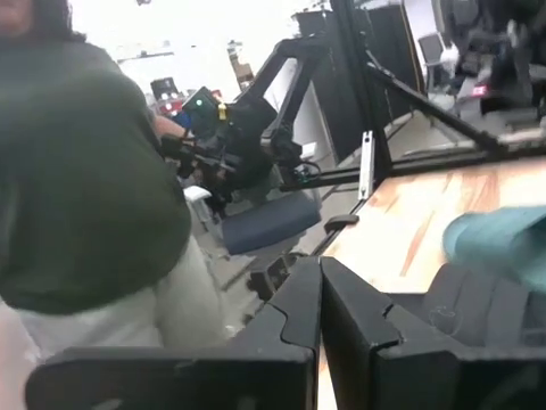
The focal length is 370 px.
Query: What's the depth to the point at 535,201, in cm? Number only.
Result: 48.1
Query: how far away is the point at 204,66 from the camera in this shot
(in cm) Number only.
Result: 351.2
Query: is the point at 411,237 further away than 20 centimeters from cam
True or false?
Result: true
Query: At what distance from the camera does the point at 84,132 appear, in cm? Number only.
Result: 52.9
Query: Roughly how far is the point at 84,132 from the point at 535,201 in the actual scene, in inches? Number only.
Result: 24.7
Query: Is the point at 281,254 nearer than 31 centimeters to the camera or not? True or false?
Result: false
